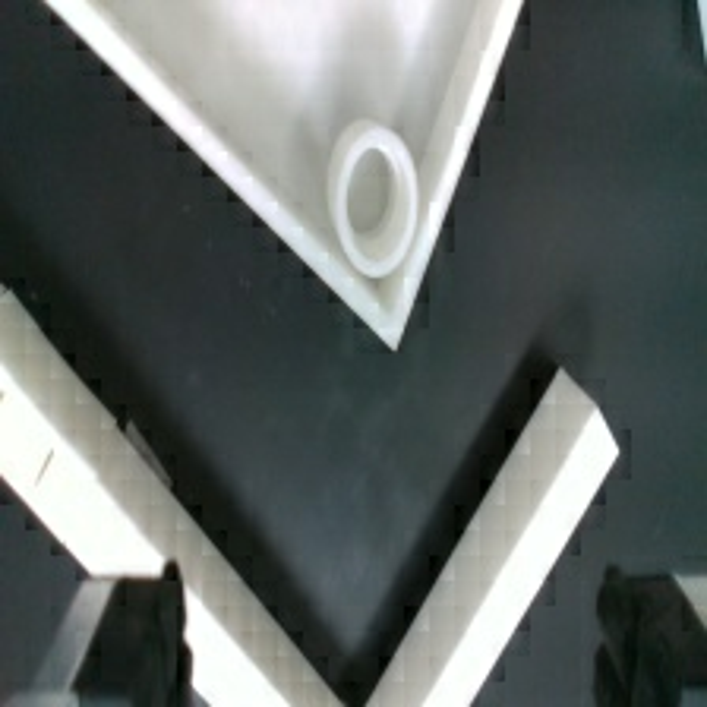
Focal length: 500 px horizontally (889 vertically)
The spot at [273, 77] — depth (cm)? 19.8 centimetres
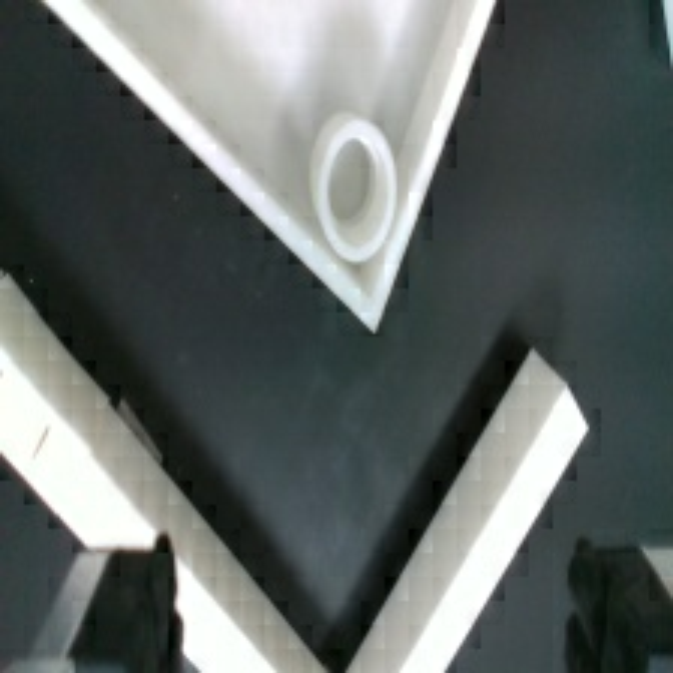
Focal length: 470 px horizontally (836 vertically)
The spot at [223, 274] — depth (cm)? 21.4 centimetres
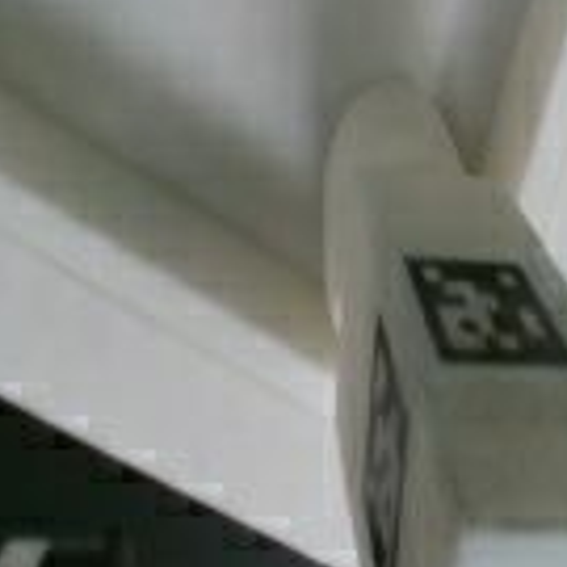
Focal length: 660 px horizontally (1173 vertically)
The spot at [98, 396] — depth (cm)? 15.0 centimetres
